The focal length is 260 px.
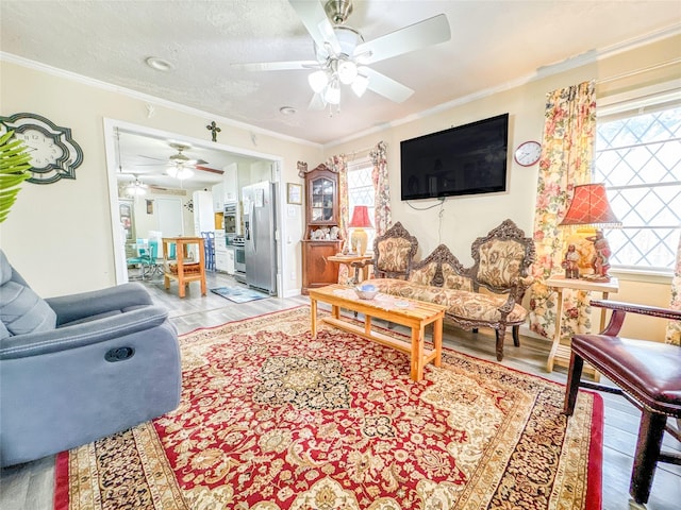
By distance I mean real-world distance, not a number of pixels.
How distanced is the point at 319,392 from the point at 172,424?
0.86 m

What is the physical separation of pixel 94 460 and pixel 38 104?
9.82ft

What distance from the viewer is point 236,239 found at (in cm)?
548

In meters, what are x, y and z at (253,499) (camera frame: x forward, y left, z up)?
(1.05, 0.35, -0.99)

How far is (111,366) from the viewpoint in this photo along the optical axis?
132cm

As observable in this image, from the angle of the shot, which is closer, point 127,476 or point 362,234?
point 127,476

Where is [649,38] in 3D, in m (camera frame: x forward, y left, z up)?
(2.00, -2.38, 1.67)

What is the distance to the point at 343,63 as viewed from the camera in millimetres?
1628

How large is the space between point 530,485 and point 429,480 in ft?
1.40

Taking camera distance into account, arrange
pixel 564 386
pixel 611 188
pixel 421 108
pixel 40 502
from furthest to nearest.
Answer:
1. pixel 421 108
2. pixel 611 188
3. pixel 564 386
4. pixel 40 502

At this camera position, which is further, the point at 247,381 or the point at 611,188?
the point at 611,188

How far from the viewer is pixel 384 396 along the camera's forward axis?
5.58 ft

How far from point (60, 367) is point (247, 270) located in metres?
3.76

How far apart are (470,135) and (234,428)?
3430mm

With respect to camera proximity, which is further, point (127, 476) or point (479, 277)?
point (479, 277)

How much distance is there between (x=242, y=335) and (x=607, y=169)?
3.80 meters

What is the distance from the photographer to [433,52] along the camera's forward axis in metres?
2.19

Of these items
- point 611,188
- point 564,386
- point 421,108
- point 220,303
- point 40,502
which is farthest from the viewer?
point 220,303

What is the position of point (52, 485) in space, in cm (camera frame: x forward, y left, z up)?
(112, 124, -99)

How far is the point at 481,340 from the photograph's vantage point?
8.56ft

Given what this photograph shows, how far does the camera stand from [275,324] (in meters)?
2.98

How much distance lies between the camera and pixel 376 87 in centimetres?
201

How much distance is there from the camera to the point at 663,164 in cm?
212
